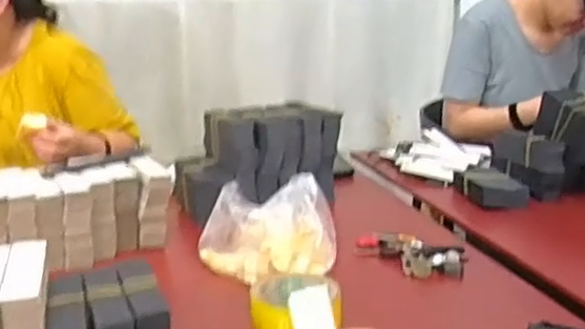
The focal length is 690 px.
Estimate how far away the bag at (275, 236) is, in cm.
88.1
